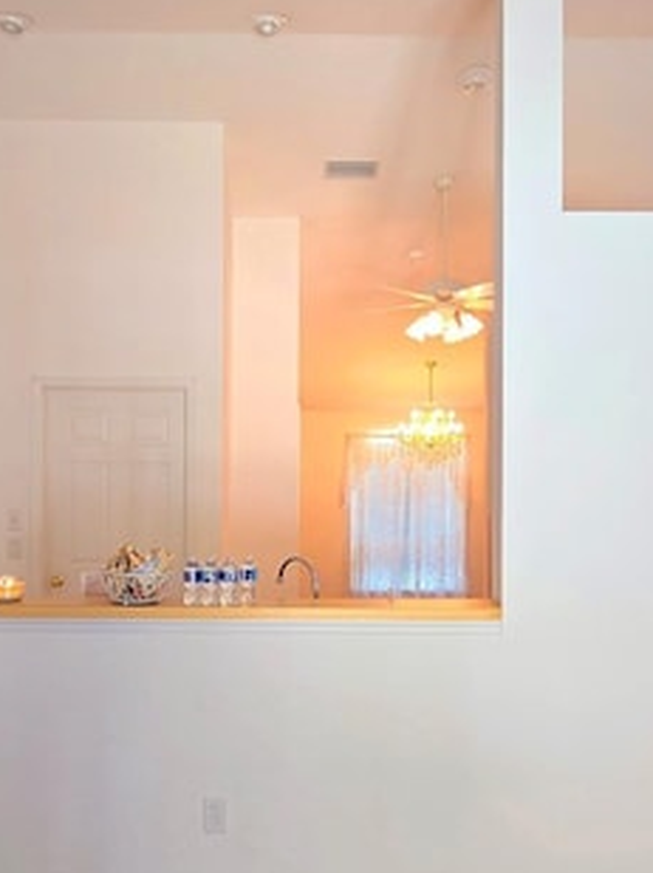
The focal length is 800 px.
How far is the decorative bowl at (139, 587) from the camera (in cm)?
279.1
